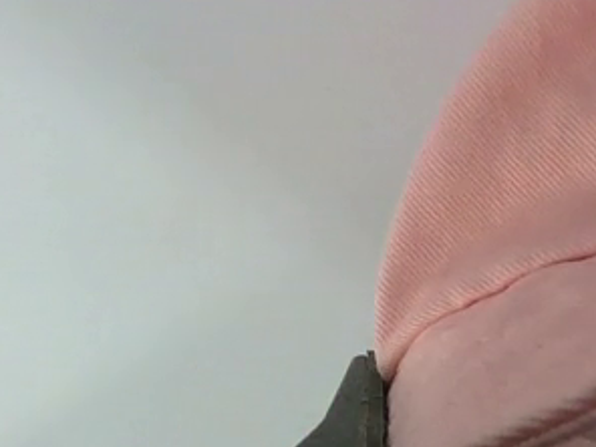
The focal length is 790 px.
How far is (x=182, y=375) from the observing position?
0.304 m

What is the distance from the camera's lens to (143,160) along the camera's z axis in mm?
233

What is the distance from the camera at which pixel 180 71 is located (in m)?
0.213

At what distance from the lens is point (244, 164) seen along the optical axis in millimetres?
237

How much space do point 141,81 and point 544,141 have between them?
11.0cm

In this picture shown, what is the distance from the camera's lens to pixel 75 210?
0.249 metres

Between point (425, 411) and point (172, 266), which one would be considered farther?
point (172, 266)

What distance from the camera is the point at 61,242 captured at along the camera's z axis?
0.850ft

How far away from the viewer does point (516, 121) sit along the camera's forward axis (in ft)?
0.507

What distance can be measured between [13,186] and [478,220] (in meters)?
0.152

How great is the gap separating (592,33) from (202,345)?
0.183 metres

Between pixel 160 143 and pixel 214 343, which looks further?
pixel 214 343

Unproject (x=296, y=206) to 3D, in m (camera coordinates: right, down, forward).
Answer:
(0.000, -0.005, 0.247)

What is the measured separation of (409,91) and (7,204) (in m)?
0.126

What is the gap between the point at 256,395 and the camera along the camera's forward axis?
0.311 m

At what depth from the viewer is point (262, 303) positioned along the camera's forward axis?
274 mm

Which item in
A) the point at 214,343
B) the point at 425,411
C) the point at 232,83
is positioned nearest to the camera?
the point at 425,411

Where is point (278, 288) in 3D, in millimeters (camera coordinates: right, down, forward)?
(-6, 22, 269)

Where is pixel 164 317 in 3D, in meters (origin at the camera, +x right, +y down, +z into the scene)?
(-0.046, 0.033, 0.281)

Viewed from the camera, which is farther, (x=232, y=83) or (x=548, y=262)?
(x=232, y=83)

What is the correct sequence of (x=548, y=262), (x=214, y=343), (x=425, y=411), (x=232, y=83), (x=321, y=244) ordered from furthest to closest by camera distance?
(x=214, y=343) > (x=321, y=244) > (x=232, y=83) > (x=548, y=262) > (x=425, y=411)

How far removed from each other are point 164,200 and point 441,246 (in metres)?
0.118

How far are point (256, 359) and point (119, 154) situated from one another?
3.92 inches
